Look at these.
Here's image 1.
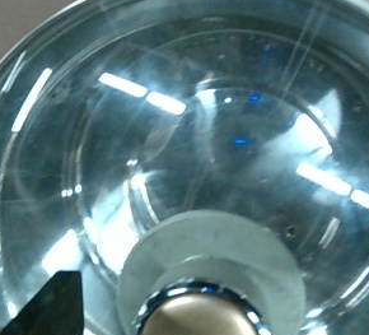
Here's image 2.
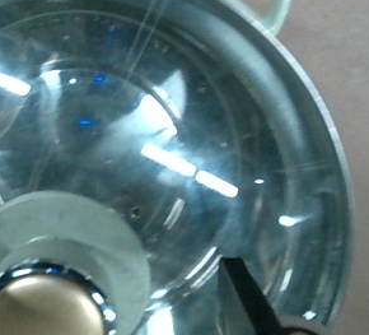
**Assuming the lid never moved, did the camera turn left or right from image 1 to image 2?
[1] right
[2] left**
[1] right

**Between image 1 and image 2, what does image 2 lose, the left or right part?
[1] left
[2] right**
[1] left

